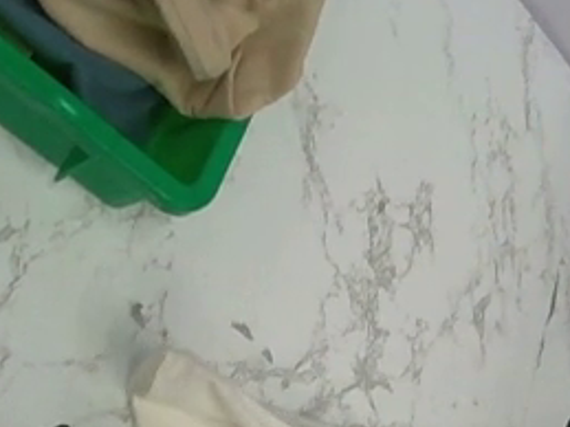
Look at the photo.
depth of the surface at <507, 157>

Around 649 millimeters.

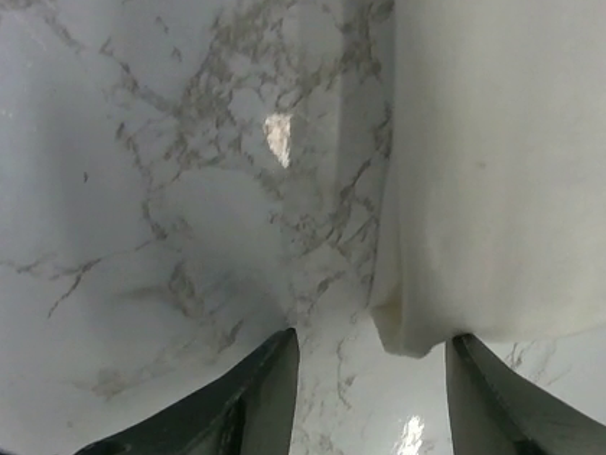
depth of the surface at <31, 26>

Around 113 millimeters.

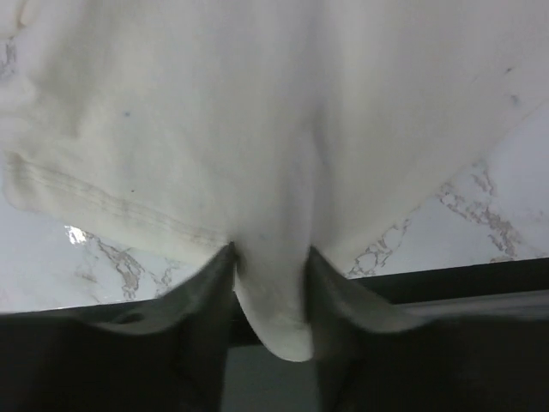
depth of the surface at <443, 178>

Around 138 millimeters.

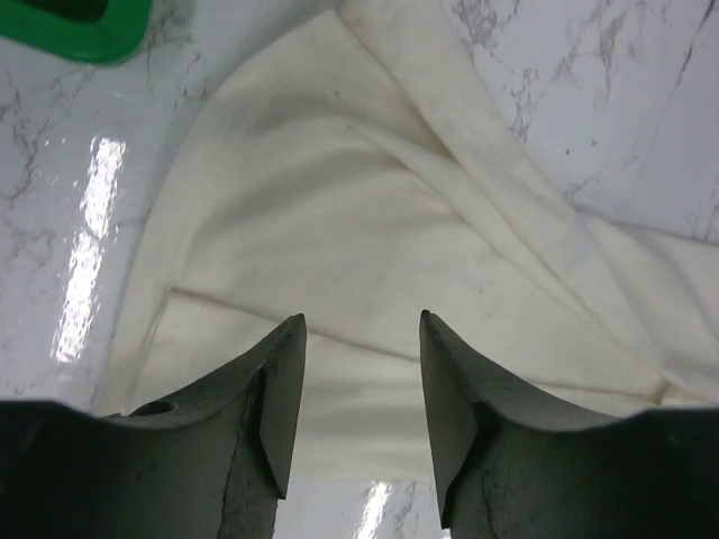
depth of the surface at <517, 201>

Around 282 millimeters.

